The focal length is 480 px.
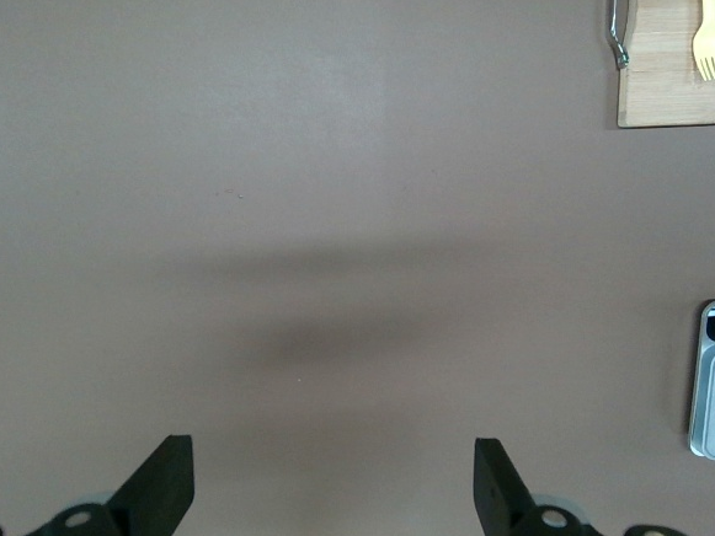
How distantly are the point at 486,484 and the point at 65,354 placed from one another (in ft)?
1.736

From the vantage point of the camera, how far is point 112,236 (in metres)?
0.499

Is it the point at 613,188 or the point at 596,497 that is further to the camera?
the point at 596,497

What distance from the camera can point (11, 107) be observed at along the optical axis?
0.465m

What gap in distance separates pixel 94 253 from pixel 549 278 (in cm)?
49.6

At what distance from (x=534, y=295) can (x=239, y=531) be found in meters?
0.459

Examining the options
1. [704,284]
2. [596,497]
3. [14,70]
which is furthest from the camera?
[596,497]

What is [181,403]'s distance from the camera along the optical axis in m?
0.545

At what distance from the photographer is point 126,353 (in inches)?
20.76

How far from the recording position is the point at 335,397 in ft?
1.818

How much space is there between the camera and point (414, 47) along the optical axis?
1.558 ft

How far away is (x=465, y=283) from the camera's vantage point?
53.3 centimetres

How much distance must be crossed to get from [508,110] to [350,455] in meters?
0.432

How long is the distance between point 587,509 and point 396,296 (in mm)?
390

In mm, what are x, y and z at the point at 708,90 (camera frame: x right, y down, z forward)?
(370, -188, 493)

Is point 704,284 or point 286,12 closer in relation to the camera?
point 286,12

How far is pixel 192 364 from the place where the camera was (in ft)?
1.755

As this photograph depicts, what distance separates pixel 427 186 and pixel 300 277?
0.550 feet

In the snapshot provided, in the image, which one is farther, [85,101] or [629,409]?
[629,409]

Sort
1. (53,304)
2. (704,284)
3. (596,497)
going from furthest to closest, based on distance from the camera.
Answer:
(596,497)
(704,284)
(53,304)

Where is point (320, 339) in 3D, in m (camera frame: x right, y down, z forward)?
(-0.041, 0.081, 0.537)

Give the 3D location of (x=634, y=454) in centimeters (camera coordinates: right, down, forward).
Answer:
(35.3, 23.8, 59.7)

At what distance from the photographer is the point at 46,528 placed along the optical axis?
103 mm
